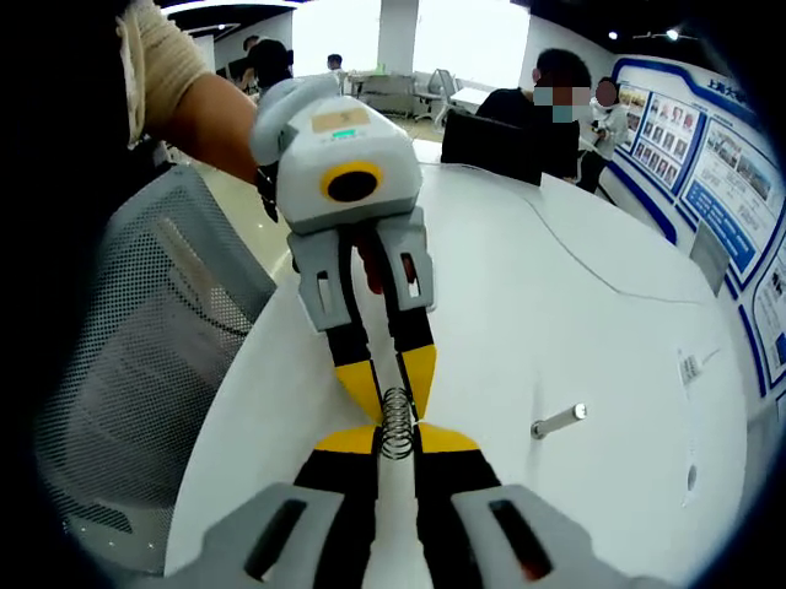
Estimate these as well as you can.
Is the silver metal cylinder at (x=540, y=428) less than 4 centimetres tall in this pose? No
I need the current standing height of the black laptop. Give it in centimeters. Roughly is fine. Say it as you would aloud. Ten centimetres
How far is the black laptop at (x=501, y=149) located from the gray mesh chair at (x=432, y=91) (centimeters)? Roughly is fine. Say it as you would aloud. Four hundred eight centimetres
